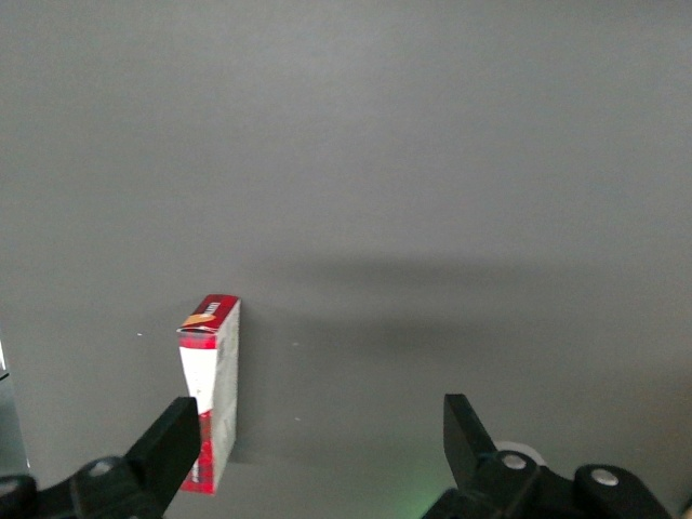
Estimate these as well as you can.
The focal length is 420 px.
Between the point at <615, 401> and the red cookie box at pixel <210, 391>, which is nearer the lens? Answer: the red cookie box at pixel <210, 391>
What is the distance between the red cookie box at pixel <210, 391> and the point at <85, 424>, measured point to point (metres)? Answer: 0.277 metres
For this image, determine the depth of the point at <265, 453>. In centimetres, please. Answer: 59.3 centimetres
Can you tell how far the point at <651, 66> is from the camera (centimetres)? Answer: 43.8 centimetres
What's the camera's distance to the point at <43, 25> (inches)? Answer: 17.5 inches
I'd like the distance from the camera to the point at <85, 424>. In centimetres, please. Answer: 58.8 centimetres
